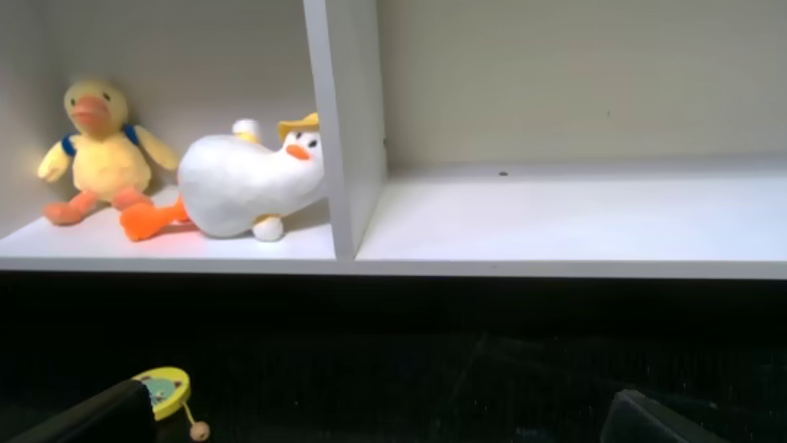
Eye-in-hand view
Sideways direction to move the gripper away from the white goose plush?
Options: left | right
right
To bring the yellow plush duck to the white goose plush, should the robot move it toward the left or the right side of the image?
Options: left | right
right
Moving 22 cm along the pointing direction, do the gripper's fingertips overshoot the yellow plush duck?
Options: Yes | No
No
